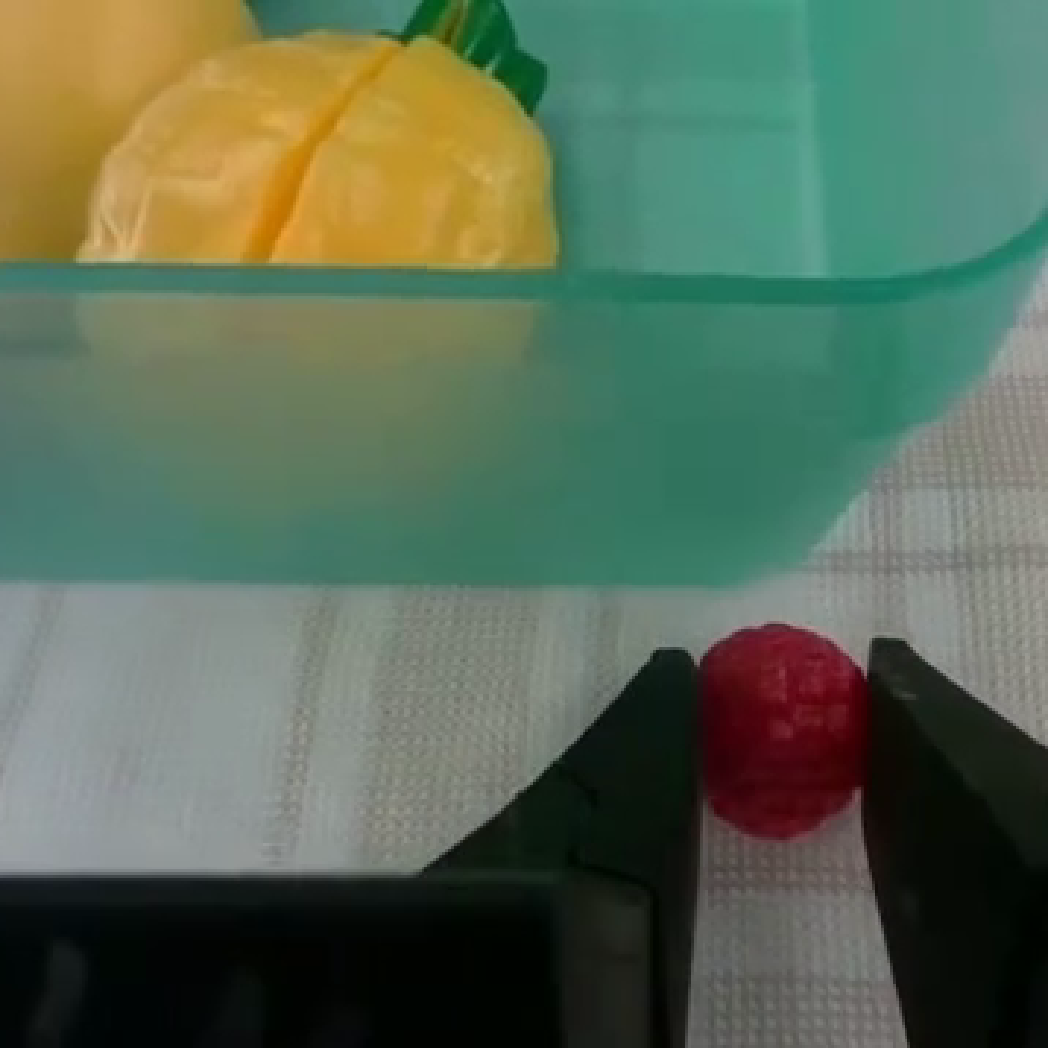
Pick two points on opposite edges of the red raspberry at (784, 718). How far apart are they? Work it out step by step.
True span ≈ 2.2 cm
Opposite edges: (784, 627), (784, 838)
Apparent span = 838 - 627 = 211 px
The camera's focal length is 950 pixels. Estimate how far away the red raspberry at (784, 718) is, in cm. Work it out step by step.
Depth = focal length · true span / apparent span = 950 · 2.2 / 211 = 9.9 cm
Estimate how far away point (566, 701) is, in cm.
11.3
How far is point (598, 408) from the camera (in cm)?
7.8
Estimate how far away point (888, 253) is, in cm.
13.2
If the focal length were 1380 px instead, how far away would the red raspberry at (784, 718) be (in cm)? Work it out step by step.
Depth = focal length · true span / apparent span = 1380 · 2.2 / 211 = 14.4 cm
